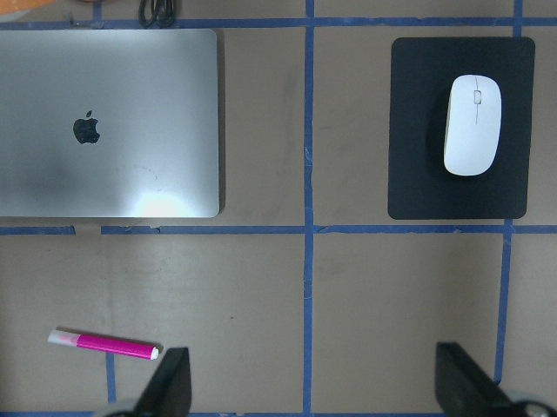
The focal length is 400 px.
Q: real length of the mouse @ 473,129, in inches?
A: I'd put the mouse @ 473,129 at 4.3 in.
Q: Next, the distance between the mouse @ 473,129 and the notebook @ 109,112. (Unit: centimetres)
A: Looks like 40.5 cm.
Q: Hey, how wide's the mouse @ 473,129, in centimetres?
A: About 5.9 cm.
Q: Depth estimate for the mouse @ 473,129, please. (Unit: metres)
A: Looks like 0.439 m.
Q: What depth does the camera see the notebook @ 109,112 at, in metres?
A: Looks like 0.459 m.
